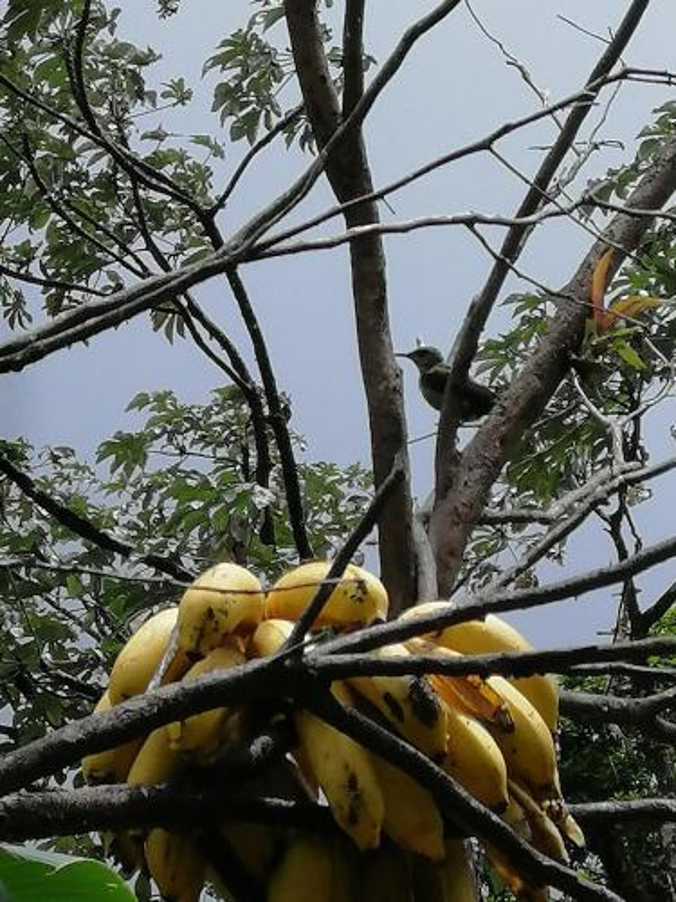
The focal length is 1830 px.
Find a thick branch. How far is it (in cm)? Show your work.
Pixel: (456, 800)
Endpoints: (309, 702), (619, 901)
Size in the image = √((619 - 309)² + (901 - 702)²) = 368 px
Physical size ≈ 26.1 cm
Depth = focal length × physical size / size in the image = 1830 × 26.1 / 368 = 129.8 cm
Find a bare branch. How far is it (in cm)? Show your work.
Pixel: (274, 417)
Endpoints: (235, 269), (307, 558)
Size in the image = √((307 - 235)² + (558 - 269)²) = 298 px
Physical size ≈ 37.7 cm
Depth = focal length × physical size / size in the image = 1830 × 37.7 / 298 = 231.5 cm
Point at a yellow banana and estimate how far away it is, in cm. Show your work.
Pixel: (343, 774)
Endpoints: (309, 711), (374, 846)
Size in the image = √((374 - 309)² + (846 - 711)²) = 150 px
Physical size ≈ 10.9 cm
Depth = focal length × physical size / size in the image = 1830 × 10.9 / 150 = 133.0 cm
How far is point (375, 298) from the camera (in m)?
2.334
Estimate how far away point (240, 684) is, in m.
1.262
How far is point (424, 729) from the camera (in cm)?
136.3
